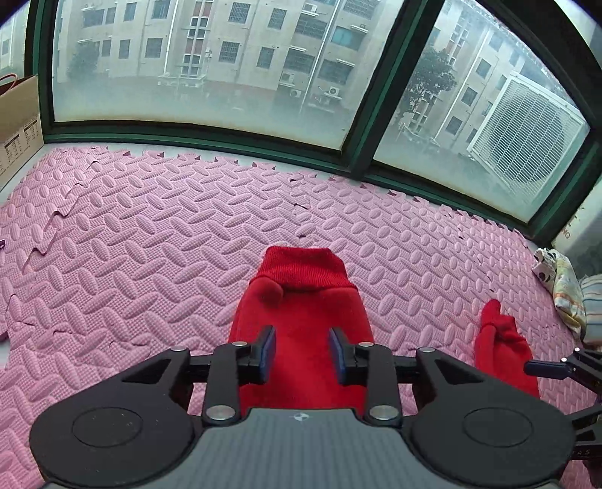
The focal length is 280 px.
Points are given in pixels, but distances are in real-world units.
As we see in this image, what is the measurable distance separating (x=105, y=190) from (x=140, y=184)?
46mm

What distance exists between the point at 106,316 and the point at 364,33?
47.1cm

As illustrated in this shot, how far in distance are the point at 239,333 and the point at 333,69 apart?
393 mm

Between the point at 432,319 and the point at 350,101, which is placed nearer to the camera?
the point at 432,319

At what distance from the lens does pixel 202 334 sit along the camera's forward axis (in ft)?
0.642

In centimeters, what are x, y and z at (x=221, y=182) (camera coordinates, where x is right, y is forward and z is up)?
(-10.0, 32.3, 10.2)

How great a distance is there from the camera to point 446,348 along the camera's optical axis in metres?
0.254

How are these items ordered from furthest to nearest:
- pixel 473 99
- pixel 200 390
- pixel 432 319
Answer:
pixel 473 99 → pixel 432 319 → pixel 200 390

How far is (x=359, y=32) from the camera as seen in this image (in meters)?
0.299

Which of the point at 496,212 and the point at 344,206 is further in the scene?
the point at 496,212

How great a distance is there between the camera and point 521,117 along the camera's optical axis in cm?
38.7

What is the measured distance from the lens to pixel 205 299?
8.52 inches

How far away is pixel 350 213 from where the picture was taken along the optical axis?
0.357 metres

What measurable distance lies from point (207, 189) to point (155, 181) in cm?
6.7

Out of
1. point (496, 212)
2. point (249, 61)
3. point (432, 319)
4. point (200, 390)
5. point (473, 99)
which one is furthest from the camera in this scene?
point (496, 212)

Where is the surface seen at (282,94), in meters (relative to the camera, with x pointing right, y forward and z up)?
(-0.032, 0.376, 0.266)

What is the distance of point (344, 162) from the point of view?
1.459ft

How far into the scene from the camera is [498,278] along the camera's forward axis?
14.90 inches

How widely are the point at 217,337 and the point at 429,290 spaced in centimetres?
23.8

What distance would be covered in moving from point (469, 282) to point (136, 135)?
54.4 cm

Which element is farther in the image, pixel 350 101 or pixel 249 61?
pixel 350 101

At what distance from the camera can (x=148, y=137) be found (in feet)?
1.152

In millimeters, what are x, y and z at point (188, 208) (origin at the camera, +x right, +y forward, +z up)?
(-122, 277, 60)
